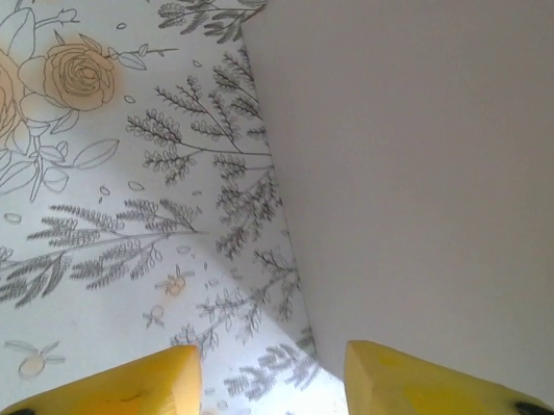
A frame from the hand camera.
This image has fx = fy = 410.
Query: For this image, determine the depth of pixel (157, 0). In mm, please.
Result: Depth: 177 millimeters.
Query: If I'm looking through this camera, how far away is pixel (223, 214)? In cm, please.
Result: 20 centimeters or so.
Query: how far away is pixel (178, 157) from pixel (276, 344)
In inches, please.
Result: Around 5 inches.
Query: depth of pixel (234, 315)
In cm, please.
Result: 21 centimeters.
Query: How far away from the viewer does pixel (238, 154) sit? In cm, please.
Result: About 21 centimeters.
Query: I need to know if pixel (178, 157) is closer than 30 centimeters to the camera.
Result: Yes
